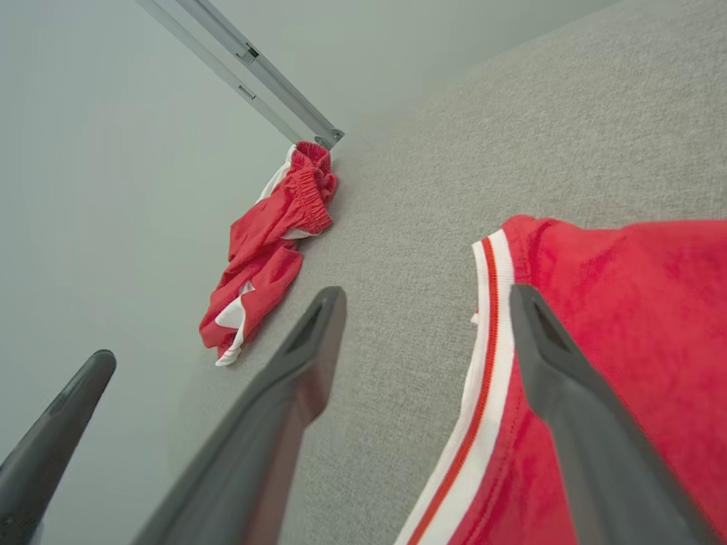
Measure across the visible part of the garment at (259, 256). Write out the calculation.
True size ~ 25.1 cm
Edge pixels: (204, 342), (328, 152)
Size in pixels = sqrt((328 - 204)**2 + (342 - 152)**2) = 227 px
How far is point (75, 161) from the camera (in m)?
0.703
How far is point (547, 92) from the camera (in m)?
0.287
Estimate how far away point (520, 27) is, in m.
0.666
